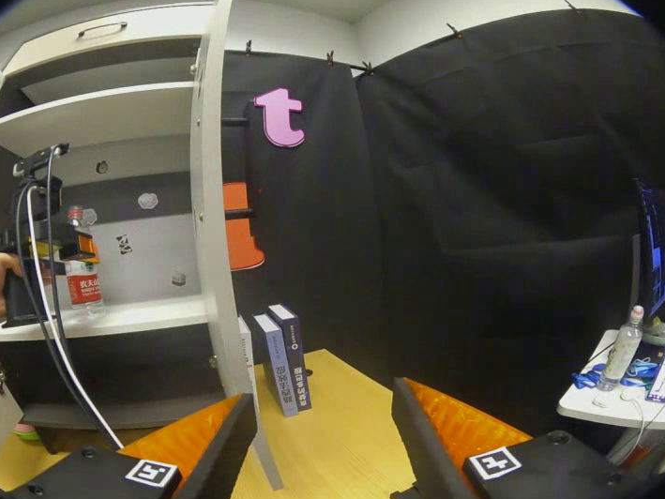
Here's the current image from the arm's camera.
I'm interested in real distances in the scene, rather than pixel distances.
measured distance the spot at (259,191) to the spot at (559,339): 120 cm
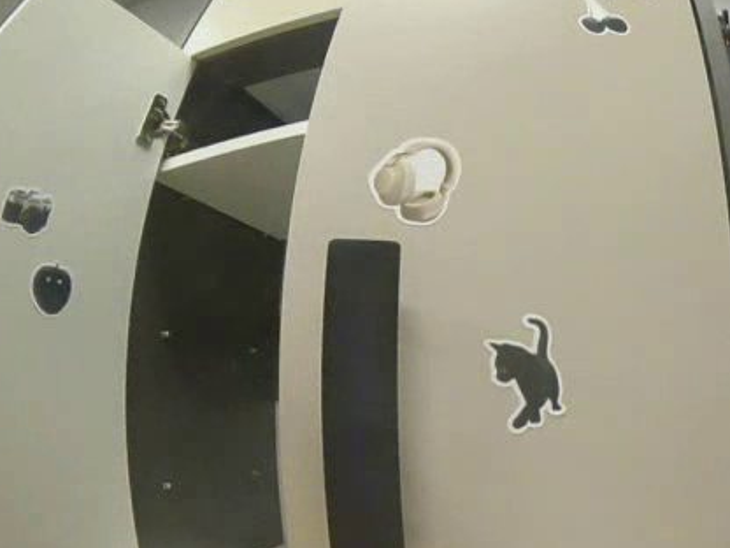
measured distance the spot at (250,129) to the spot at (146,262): 27 cm
